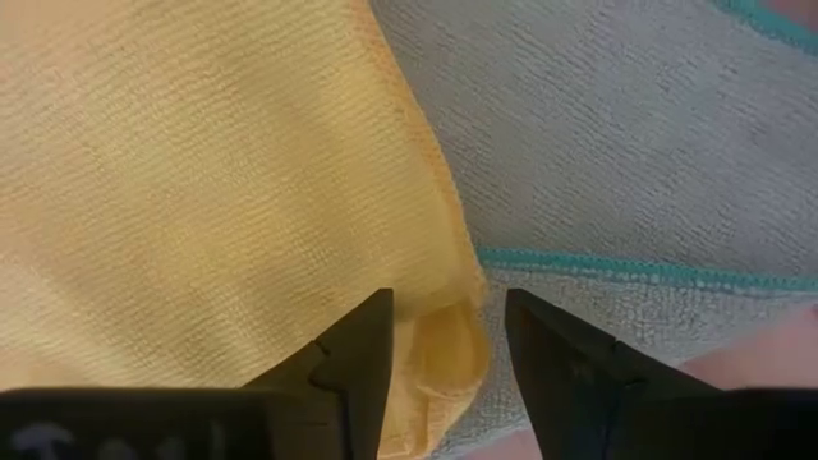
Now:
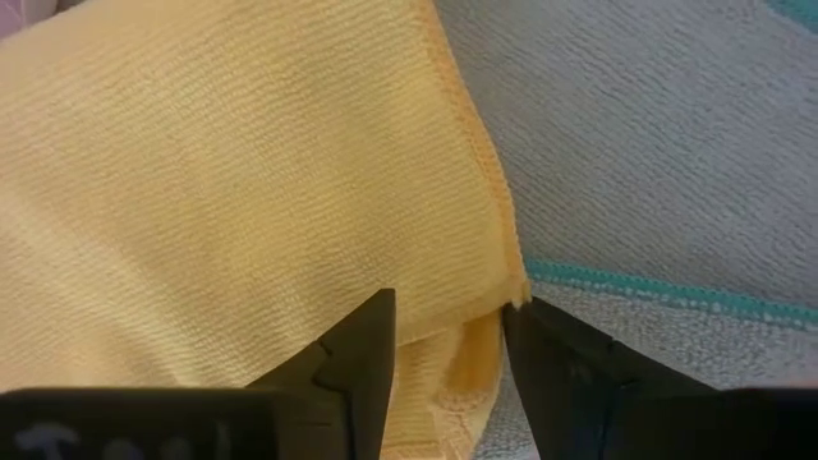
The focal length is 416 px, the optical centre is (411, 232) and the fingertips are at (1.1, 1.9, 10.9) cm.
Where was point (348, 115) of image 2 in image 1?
[281, 112]
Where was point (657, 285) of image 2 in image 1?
[600, 262]
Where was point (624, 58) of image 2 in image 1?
[554, 41]
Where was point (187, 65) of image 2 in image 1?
[96, 66]
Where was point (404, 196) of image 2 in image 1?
[348, 193]
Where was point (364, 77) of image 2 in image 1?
[295, 71]
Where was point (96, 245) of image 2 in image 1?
[8, 268]
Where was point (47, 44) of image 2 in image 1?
out of view
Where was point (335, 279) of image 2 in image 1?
[281, 282]
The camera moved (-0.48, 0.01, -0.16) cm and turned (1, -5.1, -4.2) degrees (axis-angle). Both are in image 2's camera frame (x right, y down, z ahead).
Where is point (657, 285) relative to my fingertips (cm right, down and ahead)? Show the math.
In image 1: (600, 262)
Lens distortion: small
With the camera's turn undone = (600, 262) rotated by (-1, 5.1, 4.2) degrees = (644, 287)
Parallax in x = 644 − 657 = -13 px
Pixels from centre = 644 − 411 = 233 px
Depth = (focal length × move right − pixels from centre × move ahead) / parallax = (416 × (-0.48) − 233 × (-0.16)) / (-13) = (-199.68 − (-37.28)) / (-13) = -162.4 / (-13) = 12.5 cm
Right of the camera = (x − centre x) × depth / focal length = (657 − 411) × 12.5 / 416 = 7.4 cm
Down from the camera = (y − centre y) × depth / focal length = (285 − 232) × 12.5 / 416 = 1.6 cm
Offset = (right, down, depth) − fingertips = (7.4, 1.6, 12.5) − (1.1, 1.9, 10.9) = (6.3, -0.3, 1.6) cm
Between the fingers? no
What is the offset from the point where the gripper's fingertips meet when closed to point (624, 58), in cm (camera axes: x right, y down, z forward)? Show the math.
In image 1: (554, 41)
Lens distortion: small
With the camera's turn undone = (554, 41) rotated by (-1, 5.1, 4.2) degrees = (609, 55)
Parallax in x = 609 − 624 = -15 px
Pixels from centre = 609 − 411 = 198 px
Depth = (focal length × move right − pixels from centre × move ahead) / parallax = (416 × (-0.48) − 198 × (-0.16)) / (-15) = (-199.68 − (-31.68)) / (-15) = -168 / (-15) = 11.2 cm
Right of the camera = (x − centre x) × depth / focal length = (624 − 411) × 11.2 / 416 = 5.7 cm
Down from the camera = (y − centre y) × depth / focal length = (58 − 232) × 11.2 / 416 = -4.7 cm
Offset = (right, down, depth) − fingertips = (5.7, -4.7, 11.2) − (1.1, 1.9, 10.9) = (4.6, -6.6, 0.3) cm
Between the fingers? no
